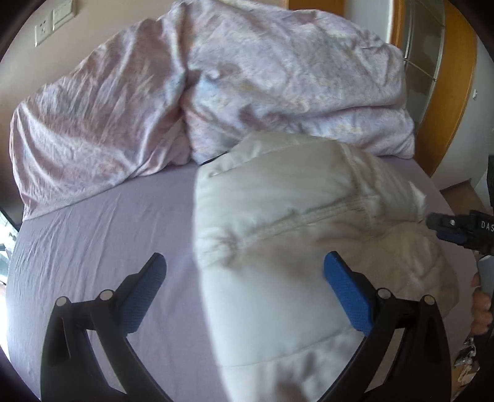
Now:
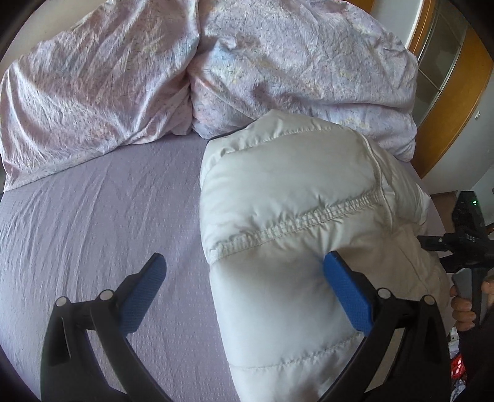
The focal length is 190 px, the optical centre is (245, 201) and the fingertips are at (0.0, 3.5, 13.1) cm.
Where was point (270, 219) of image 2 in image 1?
[243, 230]
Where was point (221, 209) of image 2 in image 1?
[205, 224]
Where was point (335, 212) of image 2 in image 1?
[306, 220]
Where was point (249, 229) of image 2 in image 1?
[227, 240]
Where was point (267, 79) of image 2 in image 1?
[251, 102]
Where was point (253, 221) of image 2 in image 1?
[231, 233]
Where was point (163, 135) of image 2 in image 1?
[165, 166]
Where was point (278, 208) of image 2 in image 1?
[250, 221]
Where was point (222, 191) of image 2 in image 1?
[206, 209]
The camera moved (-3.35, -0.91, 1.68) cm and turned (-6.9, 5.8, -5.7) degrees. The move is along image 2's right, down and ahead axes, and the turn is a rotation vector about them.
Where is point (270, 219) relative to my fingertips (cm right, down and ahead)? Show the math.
Match in image 1: (243, 230)
Lens distortion: small
With the camera's turn undone = (243, 230) rotated by (6.9, -5.8, 5.7) degrees = (222, 206)
Parallax in x = 222 - 270 = -48 px
Pixels from centre = 222 - 245 = -23 px
Depth = (focal length * move right - pixels from centre * move ahead) / parallax = (190 * (-3.35) - (-23) * 1.68) / (-48) = (-636.5 - (-38.64)) / (-48) = -597.86 / (-48) = 12.5 cm
Right of the camera = (x - centre x) * depth / focal length = (270 - 245) * 12.5 / 190 = 1.6 cm
Down from the camera = (y - centre y) * depth / focal length = (219 - 201) * 12.5 / 190 = 1.2 cm
From the fingertips = (right, down, depth) - fingertips = (1.6, 1.2, 12.5) - (0.0, 3.5, 13.1) = (1.6, -2.3, -0.6) cm
Would the fingertips close on that exact spot? no
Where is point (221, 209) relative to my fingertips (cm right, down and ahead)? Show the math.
Match in image 1: (205, 224)
Lens distortion: small
With the camera's turn undone = (205, 224) rotated by (6.9, -5.8, 5.7) degrees = (184, 196)
Parallax in x = 184 - 221 = -37 px
Pixels from centre = 184 - 245 = -61 px
Depth = (focal length * move right - pixels from centre * move ahead) / parallax = (190 * (-3.35) - (-61) * 1.68) / (-37) = (-636.5 - (-102.48)) / (-37) = -534.02 / (-37) = 14.4 cm
Right of the camera = (x - centre x) * depth / focal length = (221 - 245) * 14.4 / 190 = -1.8 cm
Down from the camera = (y - centre y) * depth / focal length = (209 - 201) * 14.4 / 190 = 0.6 cm
From the fingertips = (right, down, depth) - fingertips = (-1.8, 0.6, 14.4) - (0.0, 3.5, 13.1) = (-1.8, -2.9, 1.3) cm
Would the fingertips close on that exact spot? no
